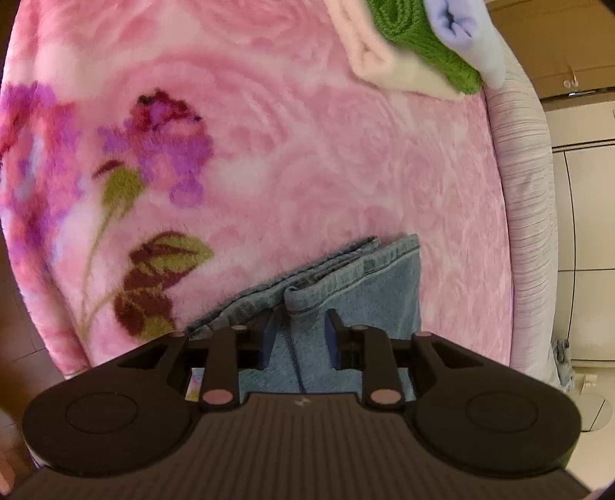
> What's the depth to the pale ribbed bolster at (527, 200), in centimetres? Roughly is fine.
roughly 54 centimetres
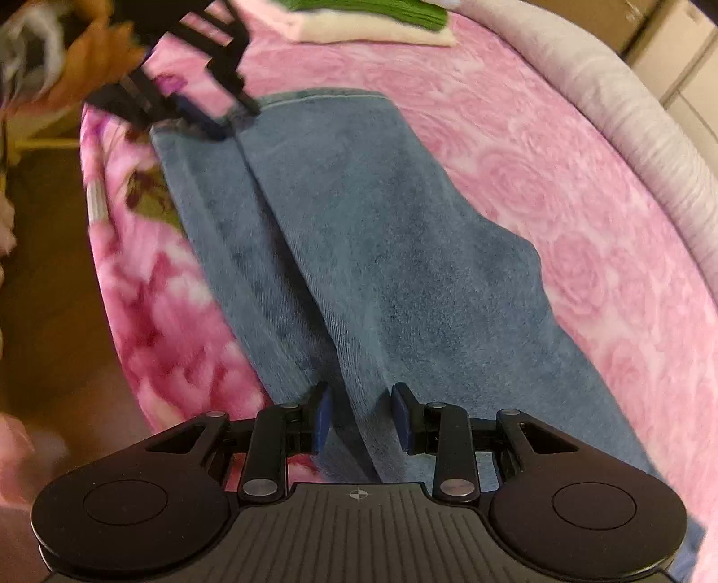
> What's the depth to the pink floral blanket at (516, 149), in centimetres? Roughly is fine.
roughly 31 centimetres
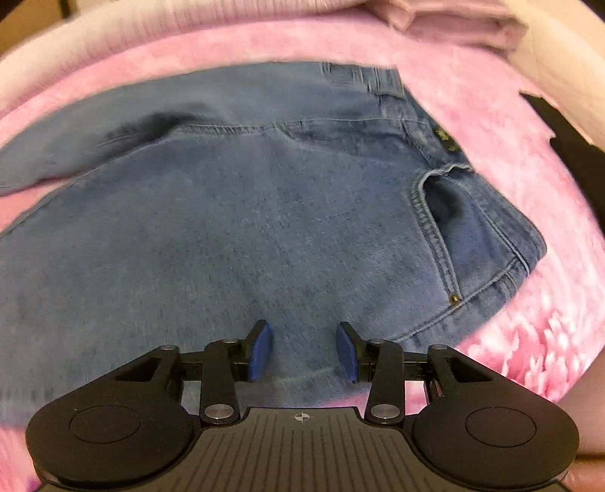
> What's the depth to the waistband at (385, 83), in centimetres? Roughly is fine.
roughly 30 centimetres
